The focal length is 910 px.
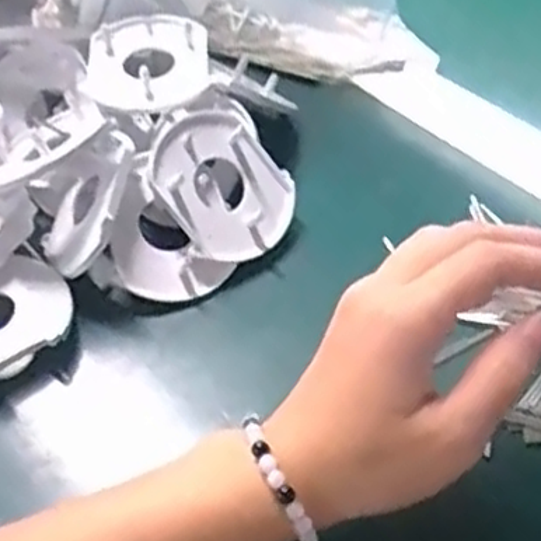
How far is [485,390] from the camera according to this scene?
28.1cm

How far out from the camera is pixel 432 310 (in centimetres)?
27.8

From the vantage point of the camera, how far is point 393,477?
0.275 meters

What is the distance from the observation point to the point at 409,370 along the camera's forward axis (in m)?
0.276

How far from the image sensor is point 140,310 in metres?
0.413

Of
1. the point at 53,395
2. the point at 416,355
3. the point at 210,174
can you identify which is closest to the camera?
the point at 416,355

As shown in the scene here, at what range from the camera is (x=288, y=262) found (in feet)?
1.412

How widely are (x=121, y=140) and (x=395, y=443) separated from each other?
0.657 ft

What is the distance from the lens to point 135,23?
1.541ft

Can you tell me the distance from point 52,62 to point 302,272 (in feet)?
0.521

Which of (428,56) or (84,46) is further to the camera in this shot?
(428,56)

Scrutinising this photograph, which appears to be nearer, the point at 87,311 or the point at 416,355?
the point at 416,355

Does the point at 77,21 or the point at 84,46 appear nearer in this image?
the point at 84,46

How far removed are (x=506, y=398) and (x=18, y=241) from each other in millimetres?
228

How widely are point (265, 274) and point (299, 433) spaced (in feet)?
0.487

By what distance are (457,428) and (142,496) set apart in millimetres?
102

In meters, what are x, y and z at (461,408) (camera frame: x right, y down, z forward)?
(0.059, 0.042, 0.278)

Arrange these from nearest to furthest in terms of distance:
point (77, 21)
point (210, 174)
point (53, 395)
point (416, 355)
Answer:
point (416, 355) < point (53, 395) < point (210, 174) < point (77, 21)

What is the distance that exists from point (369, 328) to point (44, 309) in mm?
177

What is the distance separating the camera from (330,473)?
278 mm

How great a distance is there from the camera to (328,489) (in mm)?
278

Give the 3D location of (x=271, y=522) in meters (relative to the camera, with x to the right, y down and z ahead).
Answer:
(0.000, 0.078, 0.278)

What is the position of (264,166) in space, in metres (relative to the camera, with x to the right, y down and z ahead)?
(-0.003, -0.049, 0.434)
